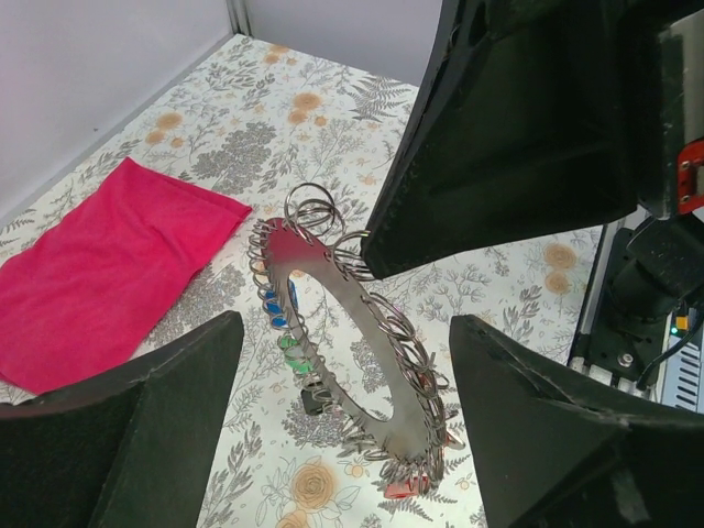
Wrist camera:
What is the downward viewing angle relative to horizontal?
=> 57 degrees
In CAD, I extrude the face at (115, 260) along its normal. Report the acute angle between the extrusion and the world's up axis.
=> 0 degrees
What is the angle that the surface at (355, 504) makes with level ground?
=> 0 degrees
